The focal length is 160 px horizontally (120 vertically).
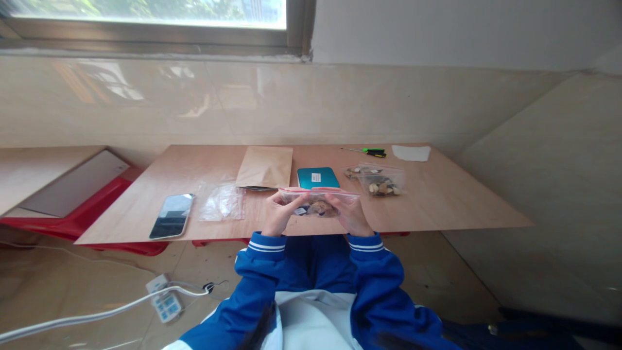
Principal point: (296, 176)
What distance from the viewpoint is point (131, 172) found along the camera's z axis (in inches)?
30.05

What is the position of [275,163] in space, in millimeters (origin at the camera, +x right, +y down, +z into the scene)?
(-73, -58, 540)

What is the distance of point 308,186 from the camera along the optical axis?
0.50 m

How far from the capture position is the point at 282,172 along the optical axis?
20.73 inches

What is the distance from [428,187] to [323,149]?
0.44m

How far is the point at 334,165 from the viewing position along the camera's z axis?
61.6cm

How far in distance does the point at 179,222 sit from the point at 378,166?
2.147 ft

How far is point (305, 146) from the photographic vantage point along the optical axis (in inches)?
28.54

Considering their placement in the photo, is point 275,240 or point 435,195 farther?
point 435,195

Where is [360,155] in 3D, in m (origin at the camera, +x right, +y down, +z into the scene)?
(0.274, -0.121, 0.673)

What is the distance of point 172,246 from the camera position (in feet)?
2.99

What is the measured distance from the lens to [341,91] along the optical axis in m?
0.51

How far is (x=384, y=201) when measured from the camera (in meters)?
0.50

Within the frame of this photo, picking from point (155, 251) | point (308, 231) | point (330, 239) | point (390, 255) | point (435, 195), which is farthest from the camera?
point (155, 251)

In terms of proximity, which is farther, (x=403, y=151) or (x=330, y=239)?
(x=403, y=151)

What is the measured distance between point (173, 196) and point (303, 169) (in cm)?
42.8

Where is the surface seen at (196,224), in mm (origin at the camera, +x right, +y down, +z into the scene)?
(-267, 172, 414)

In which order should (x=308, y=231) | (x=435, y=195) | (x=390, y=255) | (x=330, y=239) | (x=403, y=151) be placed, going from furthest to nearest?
(x=403, y=151), (x=435, y=195), (x=330, y=239), (x=308, y=231), (x=390, y=255)

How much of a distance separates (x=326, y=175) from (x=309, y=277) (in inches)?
15.87

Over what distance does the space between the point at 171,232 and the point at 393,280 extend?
0.49 m

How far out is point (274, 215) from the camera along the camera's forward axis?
278 mm

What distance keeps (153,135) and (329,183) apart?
32.15 inches

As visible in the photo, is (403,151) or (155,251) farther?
(155,251)
